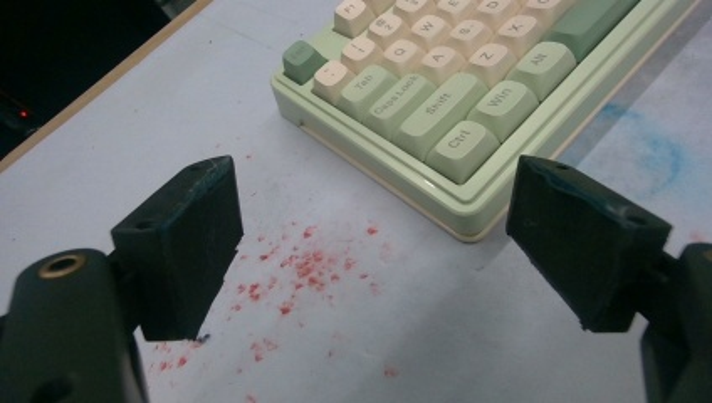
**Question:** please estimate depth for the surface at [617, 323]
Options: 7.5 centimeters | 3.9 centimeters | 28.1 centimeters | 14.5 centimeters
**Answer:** 7.5 centimeters

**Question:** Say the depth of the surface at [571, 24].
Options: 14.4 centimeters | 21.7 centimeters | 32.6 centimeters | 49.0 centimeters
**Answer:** 14.4 centimeters

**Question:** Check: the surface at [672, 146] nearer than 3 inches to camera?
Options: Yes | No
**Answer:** No

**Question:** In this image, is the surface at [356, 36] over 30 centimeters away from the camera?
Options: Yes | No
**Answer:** No

